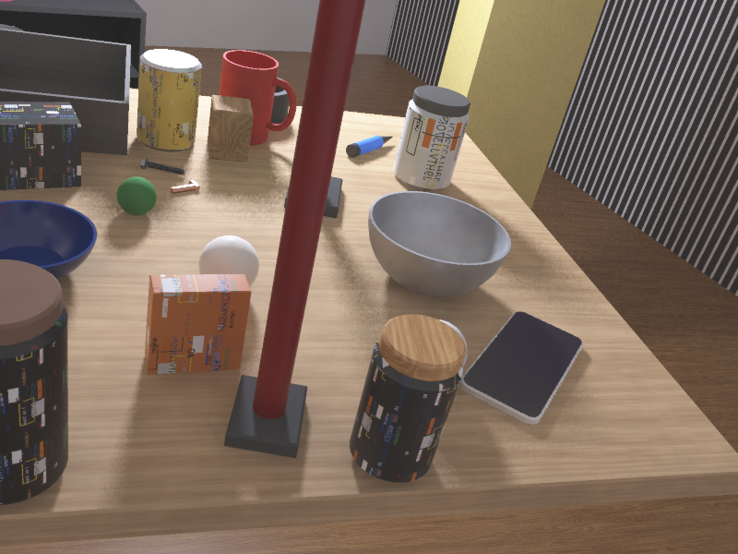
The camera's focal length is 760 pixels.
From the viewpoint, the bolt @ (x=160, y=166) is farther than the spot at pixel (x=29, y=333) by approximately 48.6 centimeters.
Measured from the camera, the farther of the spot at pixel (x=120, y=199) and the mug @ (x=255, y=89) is the mug @ (x=255, y=89).
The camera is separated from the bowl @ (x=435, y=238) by 87.2 centimeters.
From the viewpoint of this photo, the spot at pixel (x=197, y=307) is 59.4 centimeters away.
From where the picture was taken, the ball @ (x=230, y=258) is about 69.7 centimeters away.
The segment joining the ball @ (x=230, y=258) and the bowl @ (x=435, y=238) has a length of 27.0 centimeters.
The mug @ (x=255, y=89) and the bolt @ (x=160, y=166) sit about 17.3 centimeters from each other.
